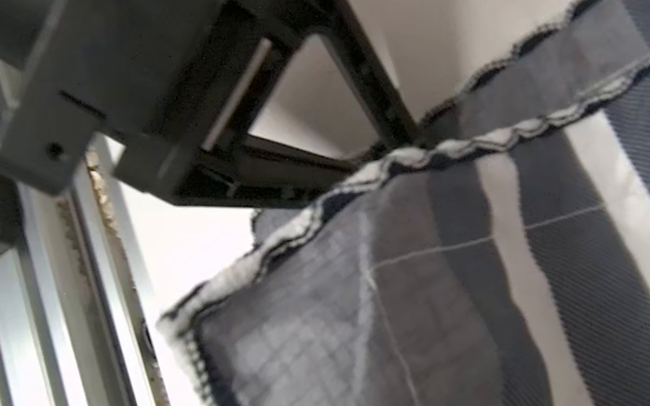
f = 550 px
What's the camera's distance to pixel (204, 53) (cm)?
12.4 cm.
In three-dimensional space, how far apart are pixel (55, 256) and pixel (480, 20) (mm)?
191 mm.
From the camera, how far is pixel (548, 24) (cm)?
16.5 cm.
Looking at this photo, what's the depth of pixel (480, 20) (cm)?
17.5 cm.
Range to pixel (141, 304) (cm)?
22.2 cm.
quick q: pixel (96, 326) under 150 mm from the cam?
No.
